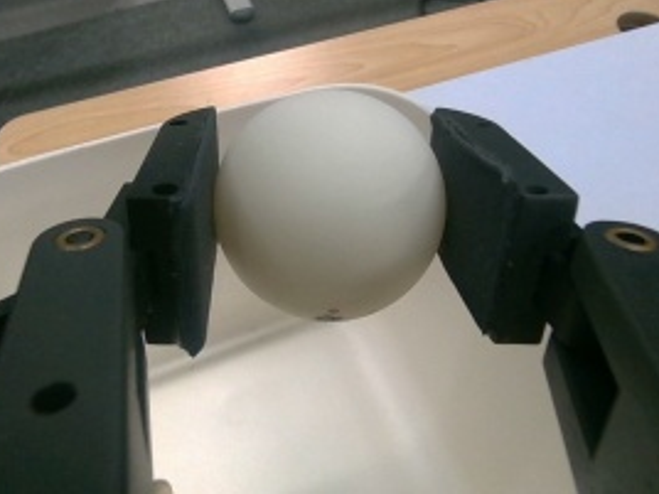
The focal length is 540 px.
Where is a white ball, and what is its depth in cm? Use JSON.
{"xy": [328, 192], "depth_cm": 9.8}
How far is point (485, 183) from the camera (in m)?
0.09
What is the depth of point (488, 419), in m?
0.20
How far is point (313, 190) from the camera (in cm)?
9.8
